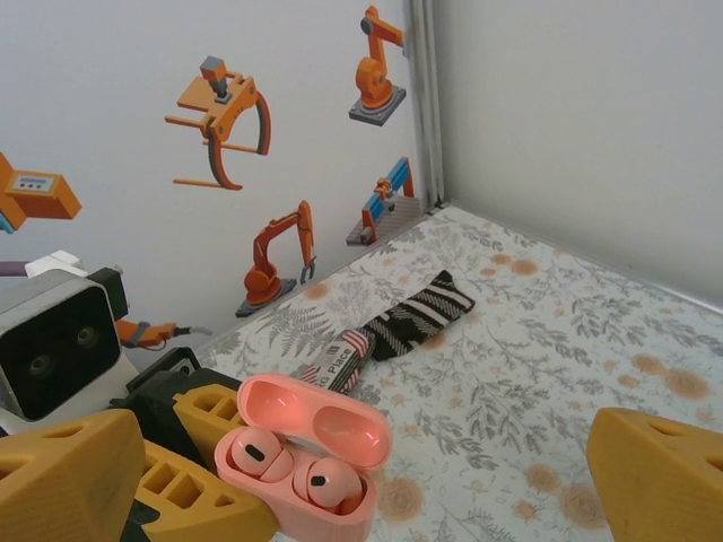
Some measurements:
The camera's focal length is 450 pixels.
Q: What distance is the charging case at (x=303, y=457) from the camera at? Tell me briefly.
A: Close to 15.9 cm.
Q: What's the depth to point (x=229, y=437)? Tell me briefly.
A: Somewhere near 16.1 cm.
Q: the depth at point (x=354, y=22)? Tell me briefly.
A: I'd say 68.8 cm.
